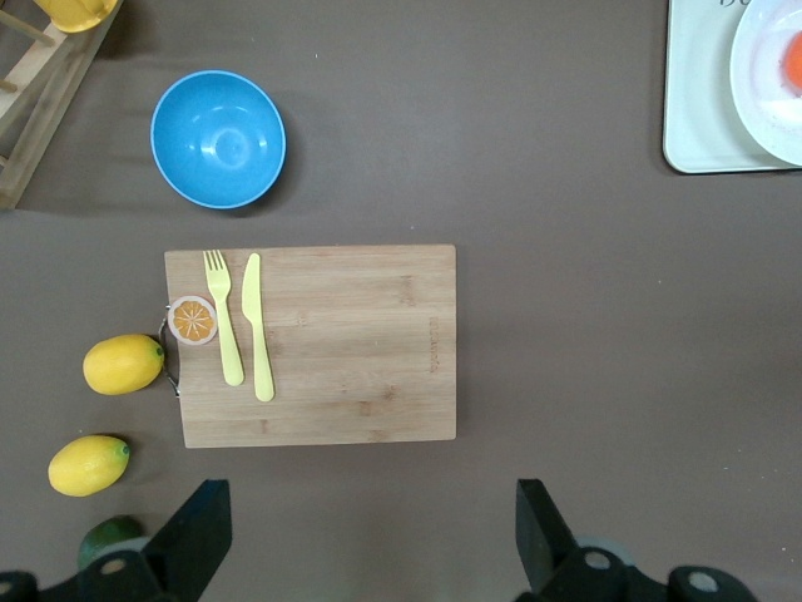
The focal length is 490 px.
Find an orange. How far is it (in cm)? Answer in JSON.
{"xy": [191, 316], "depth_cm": 55.3}
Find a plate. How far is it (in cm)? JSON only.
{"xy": [767, 100], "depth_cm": 55.5}
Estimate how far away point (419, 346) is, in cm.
57.3
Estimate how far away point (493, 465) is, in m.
0.616
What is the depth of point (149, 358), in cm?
53.7
